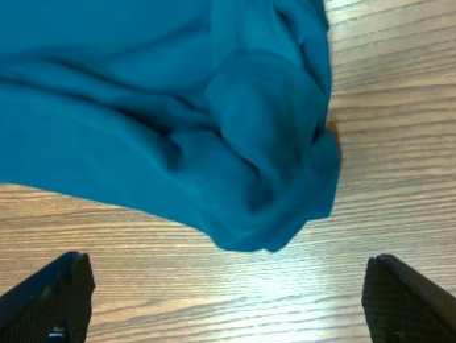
Question: For the longest reach from an image edge to the fabric seen at (74, 50), should the arm enter from the right or left edge?
Answer: Right

Question: In an unaltered print of this photo, which half, left or right, should you tell a friend to check for the part of the fabric seen at (74, 50)?
Answer: Left

